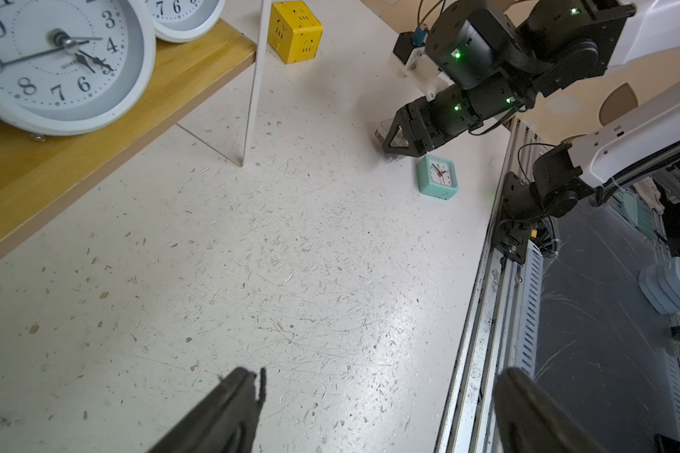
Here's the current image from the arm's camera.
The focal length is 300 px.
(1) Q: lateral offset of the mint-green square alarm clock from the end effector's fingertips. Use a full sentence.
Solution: The TCP must translate sideways to align with the mint-green square alarm clock, by 3.9in to the right.
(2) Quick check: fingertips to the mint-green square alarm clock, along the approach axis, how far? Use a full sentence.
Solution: The forward distance from the fingertips along the gripper's pointing direction to the mint-green square alarm clock is 15.9in.
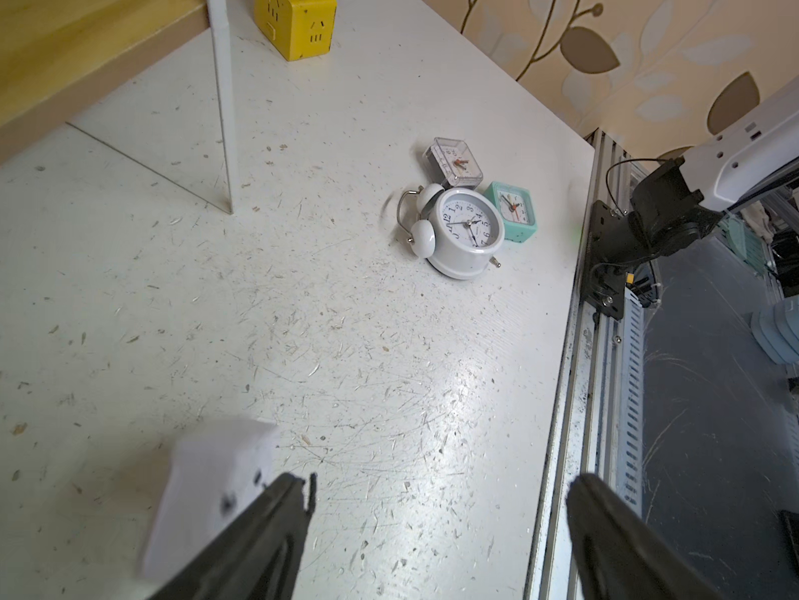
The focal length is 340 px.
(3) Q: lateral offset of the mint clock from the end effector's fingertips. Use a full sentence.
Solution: The TCP must translate sideways to align with the mint clock, by 3.5in to the right.
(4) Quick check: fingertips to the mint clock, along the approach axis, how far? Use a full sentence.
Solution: The forward distance from the fingertips along the gripper's pointing direction to the mint clock is 14.6in.
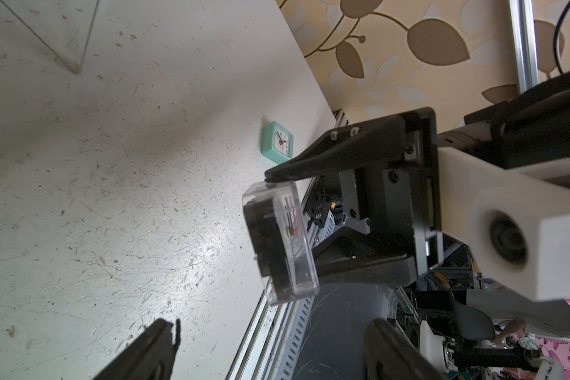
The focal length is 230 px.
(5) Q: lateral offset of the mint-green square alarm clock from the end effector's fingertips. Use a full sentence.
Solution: The TCP must translate sideways to align with the mint-green square alarm clock, by 0.5in to the right.
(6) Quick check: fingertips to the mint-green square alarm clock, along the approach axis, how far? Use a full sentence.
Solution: The forward distance from the fingertips along the gripper's pointing direction to the mint-green square alarm clock is 14.8in.
